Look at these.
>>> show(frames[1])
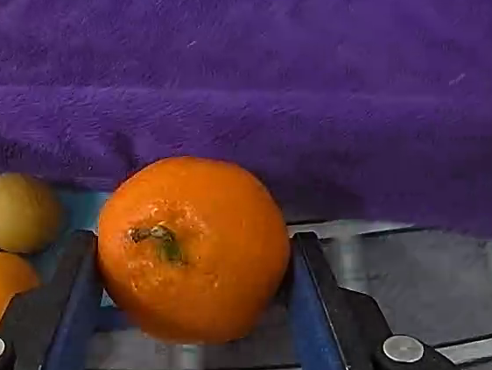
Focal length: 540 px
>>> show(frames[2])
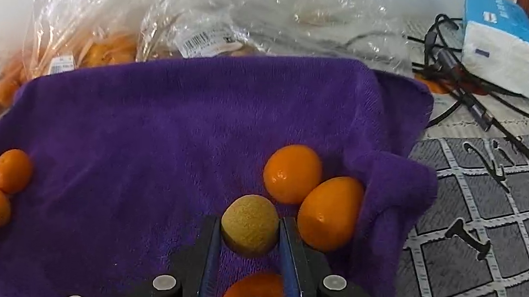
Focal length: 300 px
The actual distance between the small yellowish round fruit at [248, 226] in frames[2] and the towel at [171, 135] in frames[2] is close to 13 cm.
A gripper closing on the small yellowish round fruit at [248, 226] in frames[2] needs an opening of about 2 cm.
